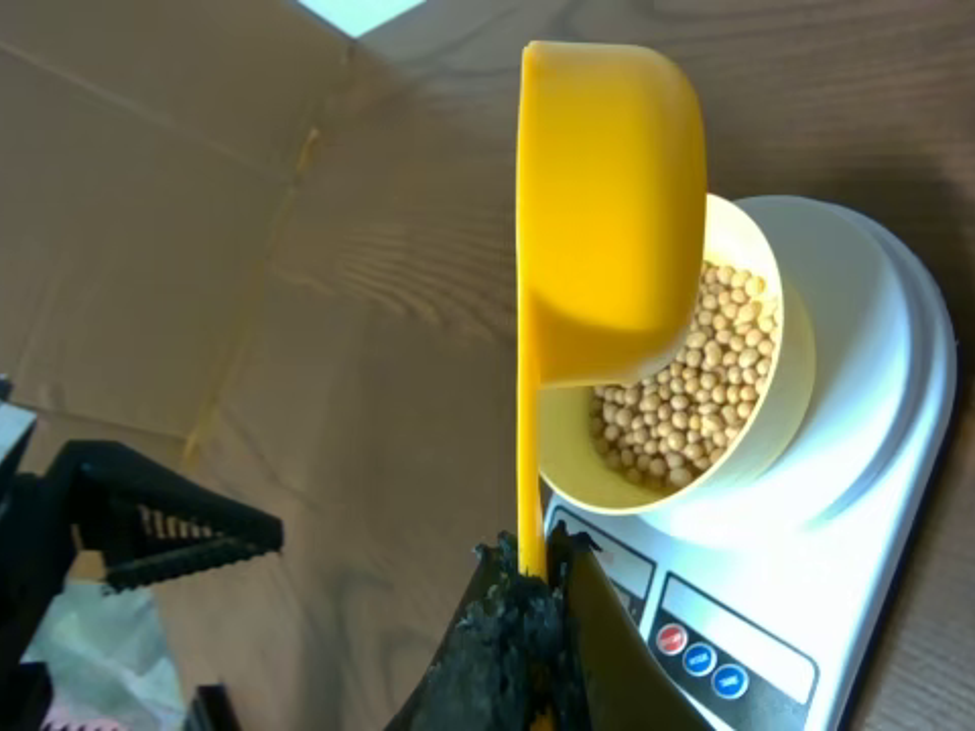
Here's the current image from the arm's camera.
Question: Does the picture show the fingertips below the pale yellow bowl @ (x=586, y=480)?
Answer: yes

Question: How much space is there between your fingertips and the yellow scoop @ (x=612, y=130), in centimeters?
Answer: 7.3 cm

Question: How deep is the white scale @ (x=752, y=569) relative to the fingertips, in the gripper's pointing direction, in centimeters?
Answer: 11.4 cm

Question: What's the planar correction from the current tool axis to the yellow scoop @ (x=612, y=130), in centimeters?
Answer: 1.5 cm to the right; 6.1 cm up

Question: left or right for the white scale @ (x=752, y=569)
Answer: right

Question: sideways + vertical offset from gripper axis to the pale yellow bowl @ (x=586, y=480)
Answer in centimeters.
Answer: 2.5 cm to the right; 7.3 cm down

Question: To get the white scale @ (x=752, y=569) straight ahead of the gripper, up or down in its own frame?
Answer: down

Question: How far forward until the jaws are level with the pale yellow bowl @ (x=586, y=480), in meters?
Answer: 0.137 m

